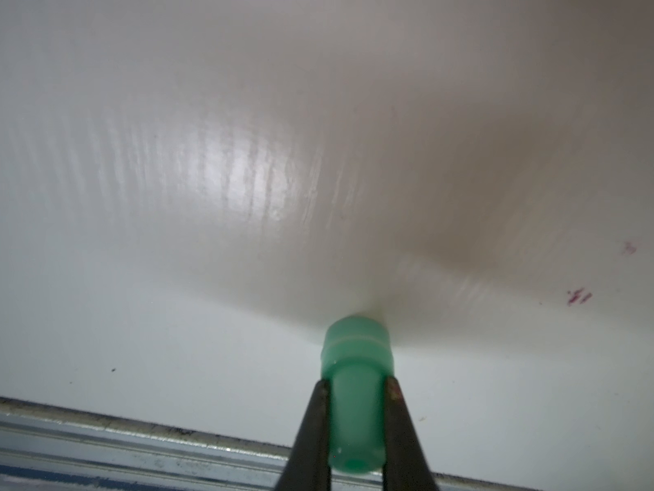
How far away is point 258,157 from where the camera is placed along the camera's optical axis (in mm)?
70

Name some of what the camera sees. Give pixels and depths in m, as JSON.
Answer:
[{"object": "cap", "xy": [356, 336], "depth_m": 0.091}, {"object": "bench", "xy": [127, 318], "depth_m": 0.102}, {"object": "green stamp", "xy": [356, 408], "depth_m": 0.074}]

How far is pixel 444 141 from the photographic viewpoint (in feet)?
0.211

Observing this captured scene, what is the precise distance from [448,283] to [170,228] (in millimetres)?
85

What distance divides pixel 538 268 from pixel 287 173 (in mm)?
81

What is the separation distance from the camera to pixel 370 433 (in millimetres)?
70

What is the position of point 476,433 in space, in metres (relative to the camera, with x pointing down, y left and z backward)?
(0.087, -0.075, -0.131)

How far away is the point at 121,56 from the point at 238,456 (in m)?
0.168

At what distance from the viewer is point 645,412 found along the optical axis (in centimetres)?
11.6

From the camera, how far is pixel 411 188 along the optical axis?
0.071m

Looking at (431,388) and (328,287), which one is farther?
(431,388)

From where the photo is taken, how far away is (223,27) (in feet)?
0.187

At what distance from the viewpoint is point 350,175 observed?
71 mm

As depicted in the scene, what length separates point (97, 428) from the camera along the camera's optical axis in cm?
14.4

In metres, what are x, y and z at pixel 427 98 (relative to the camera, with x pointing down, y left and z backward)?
(-0.031, -0.023, -0.060)

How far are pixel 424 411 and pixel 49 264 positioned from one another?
14.7cm

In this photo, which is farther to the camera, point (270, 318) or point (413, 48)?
point (270, 318)

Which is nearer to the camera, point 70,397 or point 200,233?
point 200,233
